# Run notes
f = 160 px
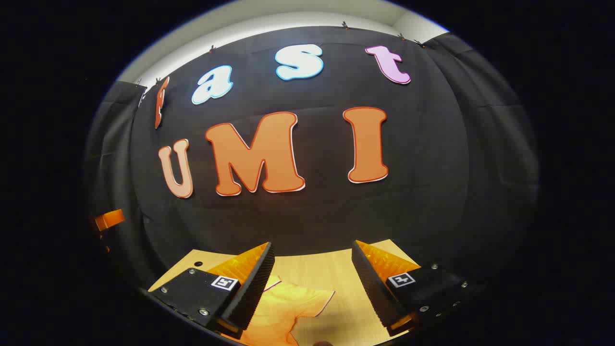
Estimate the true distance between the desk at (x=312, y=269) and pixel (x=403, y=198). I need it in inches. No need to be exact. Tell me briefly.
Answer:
Looks like 19 inches.
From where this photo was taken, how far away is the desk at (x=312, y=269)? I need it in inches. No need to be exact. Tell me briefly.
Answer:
Looks like 20 inches.
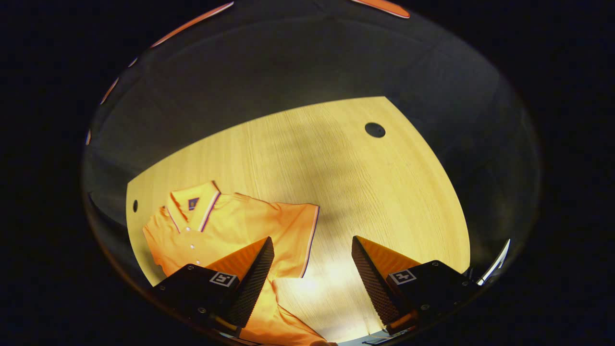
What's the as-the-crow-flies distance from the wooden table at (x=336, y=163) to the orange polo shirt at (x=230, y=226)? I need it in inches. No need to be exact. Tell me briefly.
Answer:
Around 10 inches.
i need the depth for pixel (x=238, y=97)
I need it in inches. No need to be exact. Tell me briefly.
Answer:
Roughly 11 inches from the viewpoint.
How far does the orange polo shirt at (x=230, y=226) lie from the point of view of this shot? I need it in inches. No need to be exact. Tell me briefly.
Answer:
Looks like 10 inches.
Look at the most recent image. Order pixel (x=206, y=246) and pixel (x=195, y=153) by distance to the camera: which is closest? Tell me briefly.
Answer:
I'd say pixel (x=206, y=246).
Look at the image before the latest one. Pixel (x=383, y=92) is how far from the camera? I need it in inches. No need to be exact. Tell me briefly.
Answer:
18 inches, roughly.
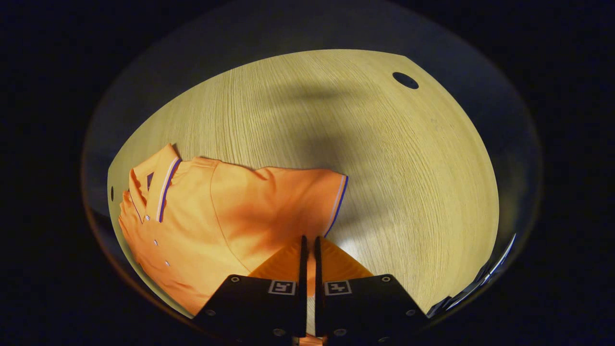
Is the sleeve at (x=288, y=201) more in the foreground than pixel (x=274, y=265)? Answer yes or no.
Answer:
No.
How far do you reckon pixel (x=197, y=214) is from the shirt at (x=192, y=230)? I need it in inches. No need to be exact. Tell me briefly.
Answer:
Approximately 1 inch.
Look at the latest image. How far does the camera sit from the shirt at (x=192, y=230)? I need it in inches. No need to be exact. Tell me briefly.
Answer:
Roughly 5 inches.
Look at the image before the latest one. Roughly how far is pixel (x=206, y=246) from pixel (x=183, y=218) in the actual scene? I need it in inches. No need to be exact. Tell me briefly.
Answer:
That's roughly 4 inches.
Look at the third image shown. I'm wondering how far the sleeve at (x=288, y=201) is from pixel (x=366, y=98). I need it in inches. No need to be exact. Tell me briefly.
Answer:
Around 7 inches, point to point.
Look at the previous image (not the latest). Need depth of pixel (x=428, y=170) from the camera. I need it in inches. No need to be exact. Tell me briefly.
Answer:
Close to 11 inches.
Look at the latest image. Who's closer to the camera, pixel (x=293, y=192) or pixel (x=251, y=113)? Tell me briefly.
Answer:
pixel (x=293, y=192)
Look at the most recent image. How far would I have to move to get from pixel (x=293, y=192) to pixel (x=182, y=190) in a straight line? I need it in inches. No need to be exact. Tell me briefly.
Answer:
My estimate is 6 inches.
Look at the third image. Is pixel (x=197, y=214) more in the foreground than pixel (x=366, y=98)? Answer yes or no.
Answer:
Yes.
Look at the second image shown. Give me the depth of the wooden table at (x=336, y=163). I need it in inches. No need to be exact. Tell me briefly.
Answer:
That's 12 inches.
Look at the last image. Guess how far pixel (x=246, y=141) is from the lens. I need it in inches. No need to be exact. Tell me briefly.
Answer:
Estimated at 6 inches.
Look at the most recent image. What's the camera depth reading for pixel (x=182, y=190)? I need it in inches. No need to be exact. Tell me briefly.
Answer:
Around 6 inches.
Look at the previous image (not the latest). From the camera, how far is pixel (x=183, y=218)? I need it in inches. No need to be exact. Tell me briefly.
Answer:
Depth: 10 inches.
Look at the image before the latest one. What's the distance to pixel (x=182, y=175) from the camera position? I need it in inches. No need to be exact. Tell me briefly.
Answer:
Estimated at 12 inches.
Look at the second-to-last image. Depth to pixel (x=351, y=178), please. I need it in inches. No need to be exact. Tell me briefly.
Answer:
Its depth is about 11 inches.
